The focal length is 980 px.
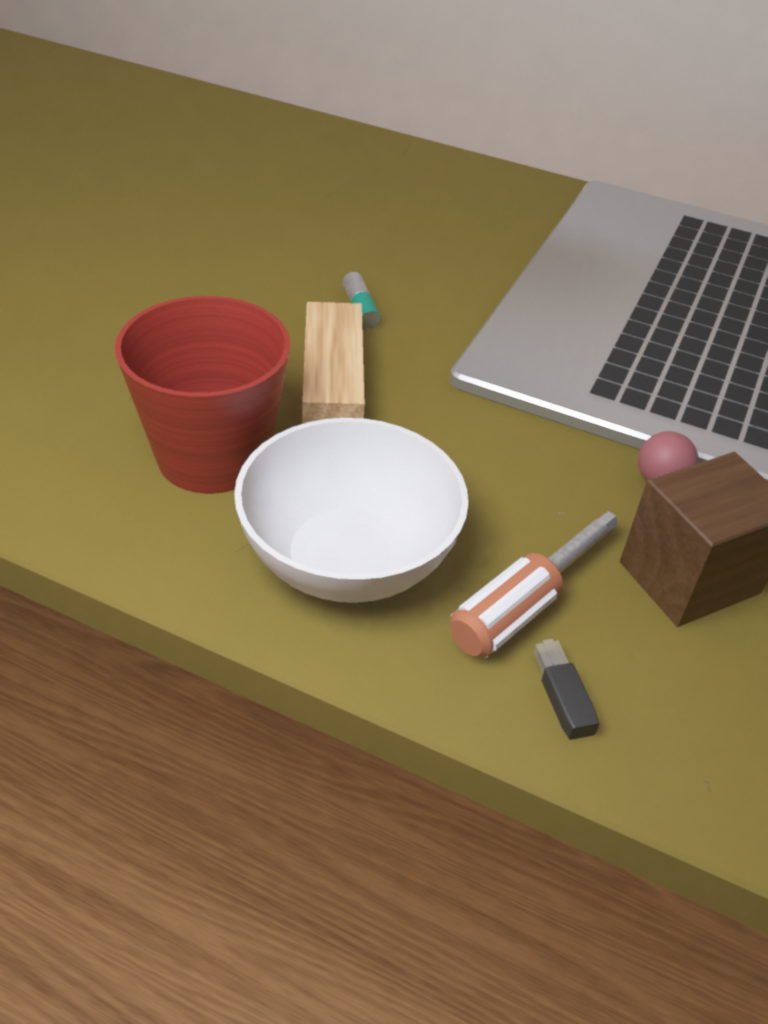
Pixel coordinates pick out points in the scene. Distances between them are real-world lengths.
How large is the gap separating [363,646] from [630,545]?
14.9 cm

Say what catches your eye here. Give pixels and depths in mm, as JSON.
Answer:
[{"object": "ball", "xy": [666, 454], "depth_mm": 540}, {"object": "screwdriver", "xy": [519, 593], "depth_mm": 463}]

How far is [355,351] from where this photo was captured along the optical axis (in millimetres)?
590

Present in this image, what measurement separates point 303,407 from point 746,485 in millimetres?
241

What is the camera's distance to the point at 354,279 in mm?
677

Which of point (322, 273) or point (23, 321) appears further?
point (322, 273)

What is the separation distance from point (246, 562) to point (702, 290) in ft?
1.320

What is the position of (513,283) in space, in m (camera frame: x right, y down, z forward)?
(0.095, -0.167, 0.713)

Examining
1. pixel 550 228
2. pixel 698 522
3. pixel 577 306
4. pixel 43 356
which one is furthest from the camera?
pixel 550 228

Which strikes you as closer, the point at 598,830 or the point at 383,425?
the point at 598,830

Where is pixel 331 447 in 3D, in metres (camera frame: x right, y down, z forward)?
(-0.028, -0.034, 0.522)

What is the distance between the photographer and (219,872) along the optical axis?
1.153m

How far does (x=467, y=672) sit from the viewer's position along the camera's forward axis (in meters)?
0.462

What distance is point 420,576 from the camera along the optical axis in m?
0.457

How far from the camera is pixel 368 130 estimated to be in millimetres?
885

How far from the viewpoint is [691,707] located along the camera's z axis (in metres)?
0.455

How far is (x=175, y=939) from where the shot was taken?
1095 mm

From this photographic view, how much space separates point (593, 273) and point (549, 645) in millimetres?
348
